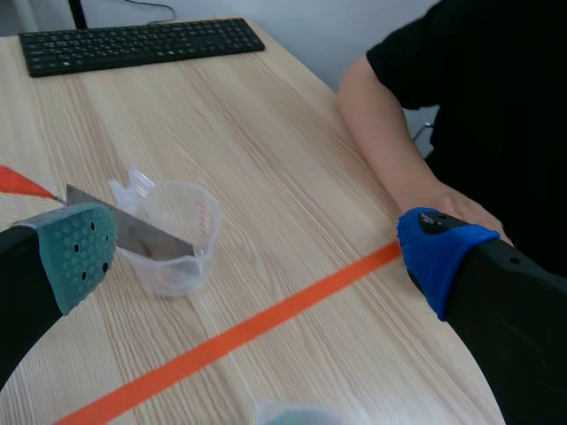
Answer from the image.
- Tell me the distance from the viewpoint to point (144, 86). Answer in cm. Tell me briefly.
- Maybe 56.3 cm.
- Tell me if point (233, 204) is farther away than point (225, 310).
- Yes
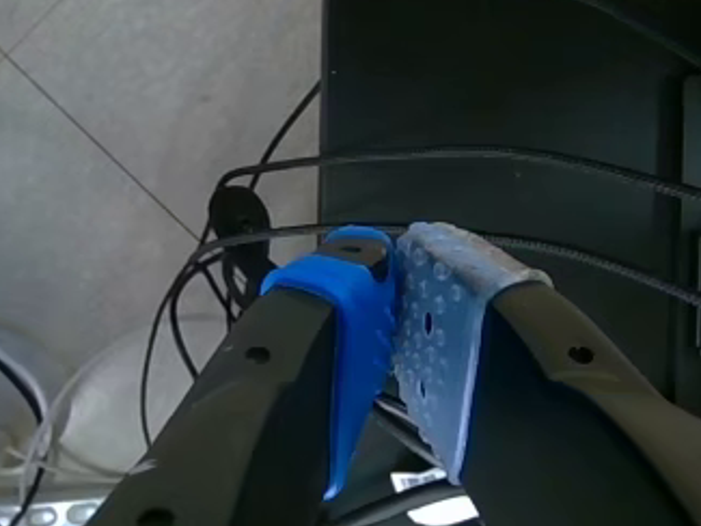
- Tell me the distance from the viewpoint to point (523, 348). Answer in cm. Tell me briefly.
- Maybe 8.8 cm.
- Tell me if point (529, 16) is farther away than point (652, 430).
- Yes
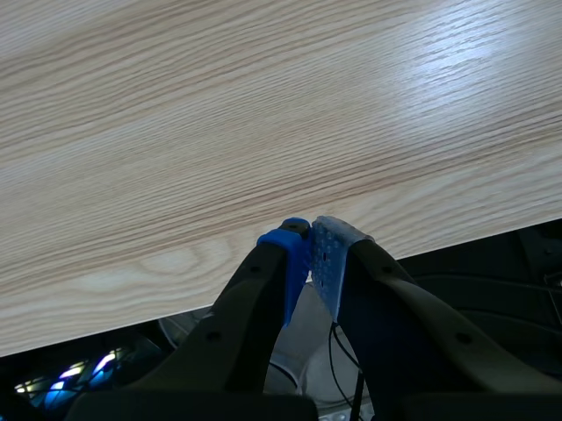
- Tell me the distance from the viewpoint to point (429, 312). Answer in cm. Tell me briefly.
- Maybe 6.9 cm.
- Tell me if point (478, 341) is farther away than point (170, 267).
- No
